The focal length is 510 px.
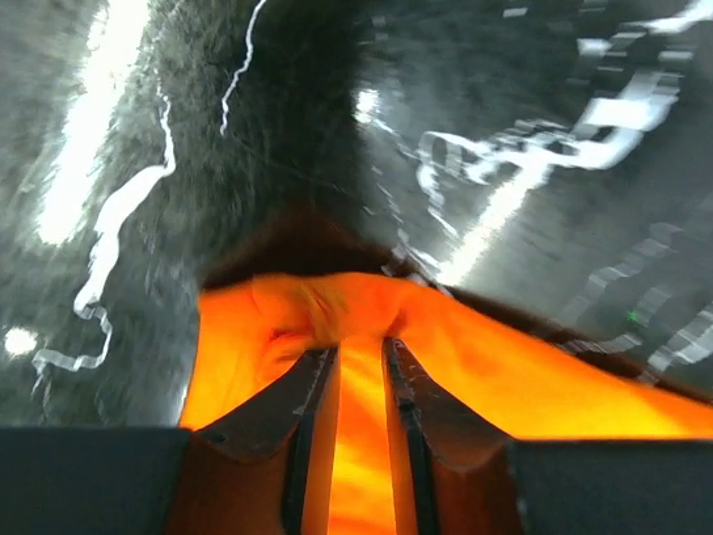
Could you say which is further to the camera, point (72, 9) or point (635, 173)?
point (635, 173)

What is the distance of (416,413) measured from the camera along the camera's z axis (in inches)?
3.45

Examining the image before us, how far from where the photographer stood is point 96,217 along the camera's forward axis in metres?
0.123

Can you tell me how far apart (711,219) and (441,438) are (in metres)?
0.132

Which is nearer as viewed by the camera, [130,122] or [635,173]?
[130,122]

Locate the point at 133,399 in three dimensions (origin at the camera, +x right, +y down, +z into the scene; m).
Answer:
(-0.069, 0.040, 0.156)

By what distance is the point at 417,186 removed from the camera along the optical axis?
0.434ft

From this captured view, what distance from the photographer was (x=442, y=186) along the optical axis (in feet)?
0.438

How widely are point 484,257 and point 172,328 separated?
91 mm

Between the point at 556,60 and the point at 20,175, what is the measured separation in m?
0.126

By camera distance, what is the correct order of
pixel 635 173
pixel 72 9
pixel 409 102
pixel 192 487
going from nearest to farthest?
pixel 192 487 → pixel 72 9 → pixel 409 102 → pixel 635 173

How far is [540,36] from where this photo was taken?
116 millimetres

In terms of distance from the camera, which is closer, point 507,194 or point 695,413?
point 507,194

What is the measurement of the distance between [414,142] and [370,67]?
0.021m

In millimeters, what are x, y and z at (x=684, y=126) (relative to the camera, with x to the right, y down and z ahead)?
(88, -38, 135)

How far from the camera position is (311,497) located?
8.4cm

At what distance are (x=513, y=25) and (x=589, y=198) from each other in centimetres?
5.5

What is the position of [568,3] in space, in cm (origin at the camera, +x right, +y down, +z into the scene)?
(4.7, -5.9, 11.4)

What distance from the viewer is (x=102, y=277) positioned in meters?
0.132

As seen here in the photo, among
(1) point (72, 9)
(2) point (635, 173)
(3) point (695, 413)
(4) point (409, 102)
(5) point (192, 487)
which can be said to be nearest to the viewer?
(5) point (192, 487)

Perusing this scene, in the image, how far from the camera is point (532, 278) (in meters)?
0.156

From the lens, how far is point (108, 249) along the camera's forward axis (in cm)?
12.8

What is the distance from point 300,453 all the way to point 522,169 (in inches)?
3.79
